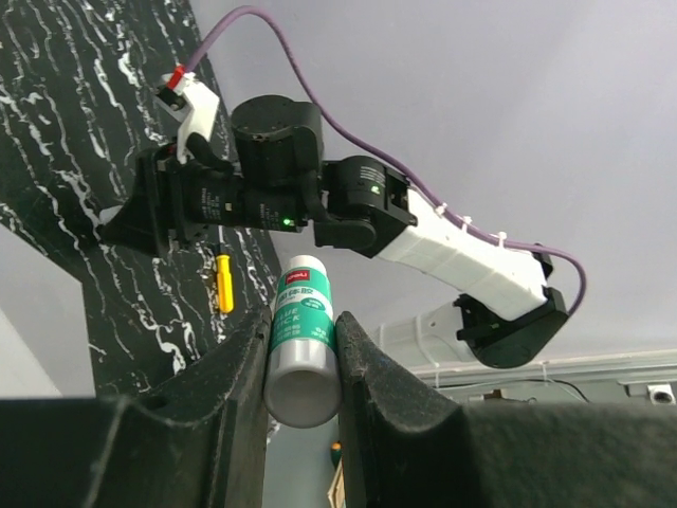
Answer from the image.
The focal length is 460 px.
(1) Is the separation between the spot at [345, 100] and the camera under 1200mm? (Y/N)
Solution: Y
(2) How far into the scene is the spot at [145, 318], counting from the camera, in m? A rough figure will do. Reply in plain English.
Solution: Looking through the camera, the spot at [145, 318] is about 0.49m away.
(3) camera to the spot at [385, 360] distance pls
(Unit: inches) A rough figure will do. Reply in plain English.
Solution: From where the picture was taken, the spot at [385, 360] is about 4in away.
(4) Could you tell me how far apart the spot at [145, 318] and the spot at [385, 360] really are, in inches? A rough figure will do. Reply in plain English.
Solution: The straight-line distance between the spot at [145, 318] and the spot at [385, 360] is 18in.
